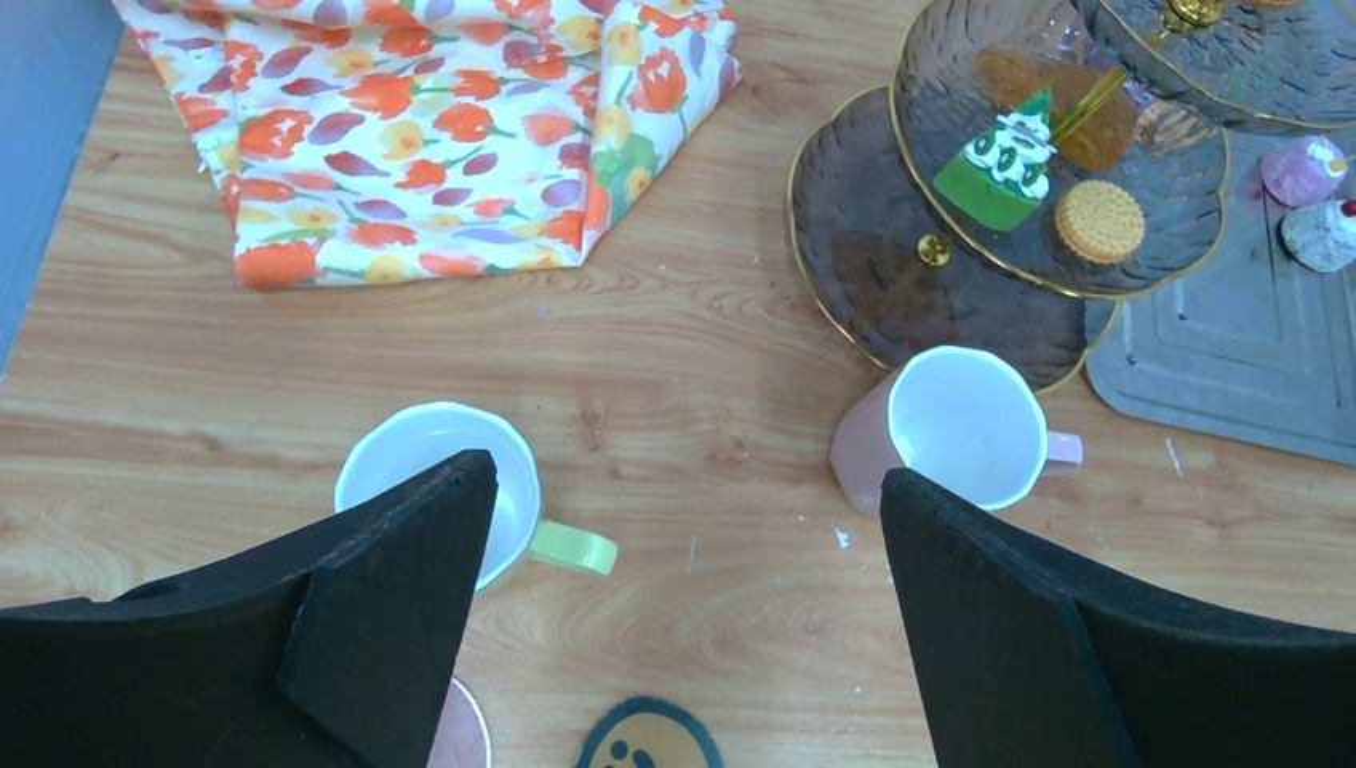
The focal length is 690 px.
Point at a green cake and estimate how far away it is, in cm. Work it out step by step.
Pixel: (990, 180)
Opposite edges: (986, 132), (1047, 193)
Size in pixels = sqrt((1047 - 986)^2 + (193 - 132)^2) = 86 px
True size: about 4.2 cm
Distance = focal length * true size / size in pixels = 690 * 4.2 / 86 = 33.7 cm
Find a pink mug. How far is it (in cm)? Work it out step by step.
Pixel: (949, 420)
Opposite edges: (851, 498), (1031, 390)
Size in pixels = sqrt((1031 - 851)^2 + (498 - 390)^2) = 210 px
True size: about 11.3 cm
Distance = focal length * true size / size in pixels = 690 * 11.3 / 210 = 37.1 cm
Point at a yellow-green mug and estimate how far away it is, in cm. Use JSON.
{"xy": [435, 431], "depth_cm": 30.0}
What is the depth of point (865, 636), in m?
0.407
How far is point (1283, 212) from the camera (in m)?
0.558
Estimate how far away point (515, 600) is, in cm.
38.3
